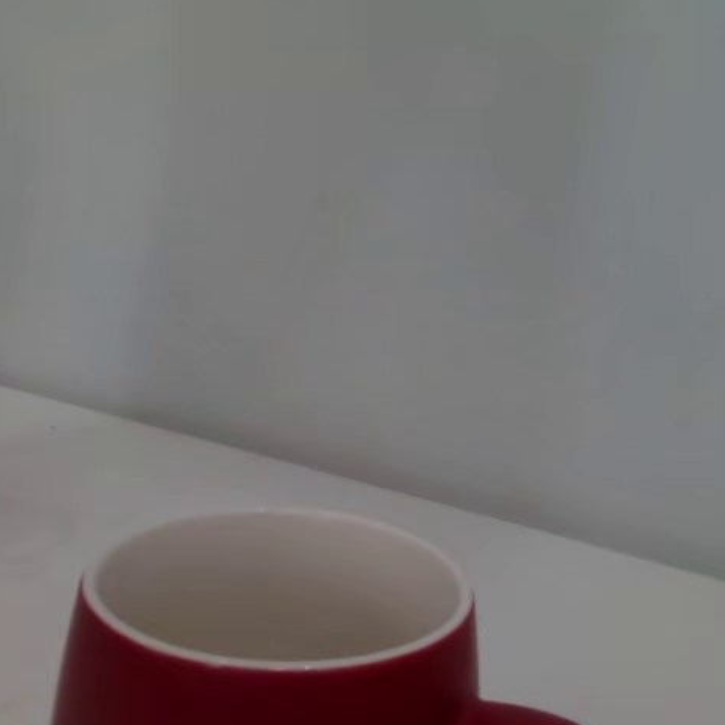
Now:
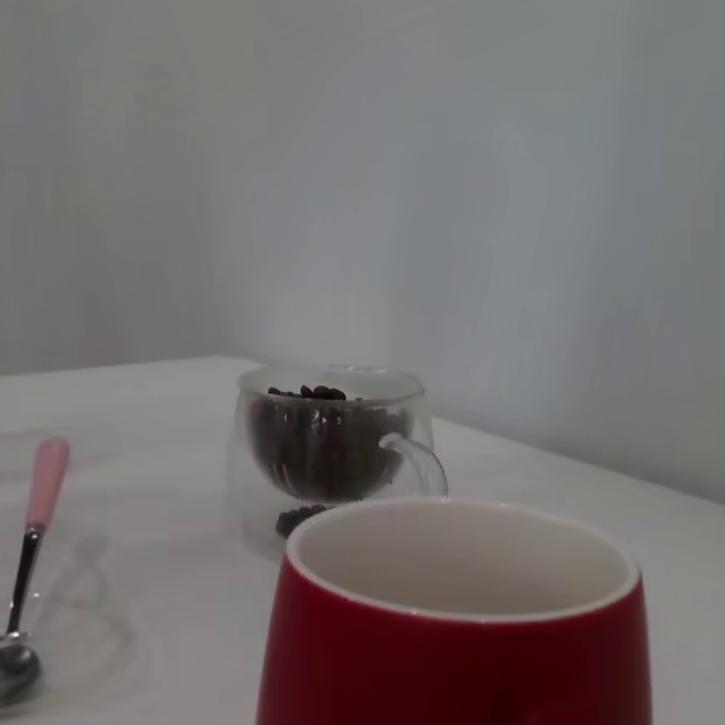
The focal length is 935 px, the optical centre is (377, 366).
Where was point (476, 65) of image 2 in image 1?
[32, 27]
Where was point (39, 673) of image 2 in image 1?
out of view
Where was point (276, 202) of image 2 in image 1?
out of view
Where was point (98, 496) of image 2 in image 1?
out of view
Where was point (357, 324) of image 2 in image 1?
out of view
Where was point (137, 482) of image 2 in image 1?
out of view
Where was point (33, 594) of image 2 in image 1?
out of view
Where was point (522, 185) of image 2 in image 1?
[84, 154]
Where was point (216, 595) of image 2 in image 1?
out of view
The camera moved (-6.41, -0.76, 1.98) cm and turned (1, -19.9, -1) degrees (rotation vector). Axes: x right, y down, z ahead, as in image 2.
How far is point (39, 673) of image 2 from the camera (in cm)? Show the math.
Same point in image 1: out of view, so can't triangulate
Depth ≈ 36.0 cm
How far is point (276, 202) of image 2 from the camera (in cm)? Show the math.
Same point in image 1: out of view, so can't triangulate
Depth ≈ 83.2 cm
